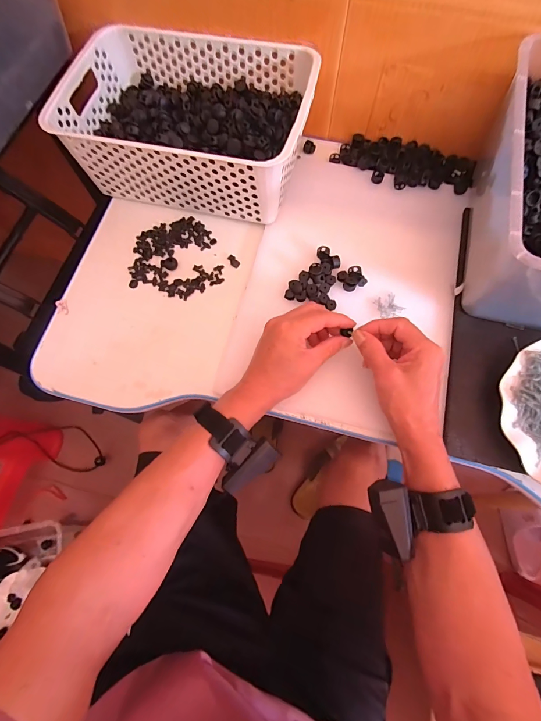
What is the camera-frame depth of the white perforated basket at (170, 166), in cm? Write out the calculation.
Opposite edges: (45, 102), (298, 148)
Real size across the view: about 35.4 cm
Apparent size = sqrt((298 - 45)^2 + (148 - 102)^2) = 257 px
Focal length: about 340 px
Depth = focal length * real size / apparent size = 340 * 35.4 / 257 = 46.8 cm
